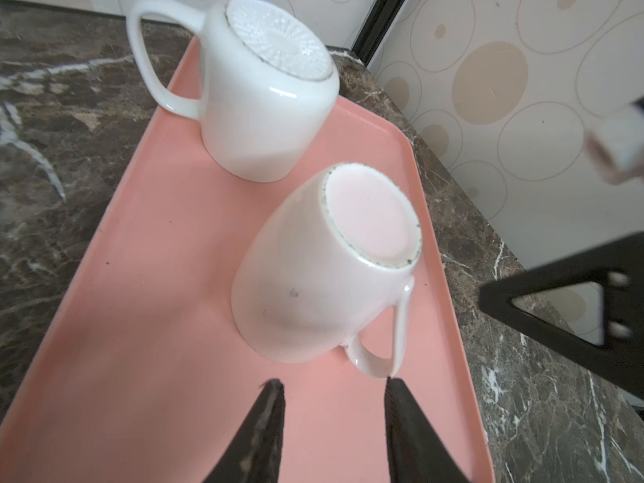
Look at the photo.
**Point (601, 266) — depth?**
4.7 in

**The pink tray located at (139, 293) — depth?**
6.1 in

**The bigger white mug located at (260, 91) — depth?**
6.3 in

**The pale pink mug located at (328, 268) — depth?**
4.1 in

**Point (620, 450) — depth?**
11.1 in

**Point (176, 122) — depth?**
8.6 in

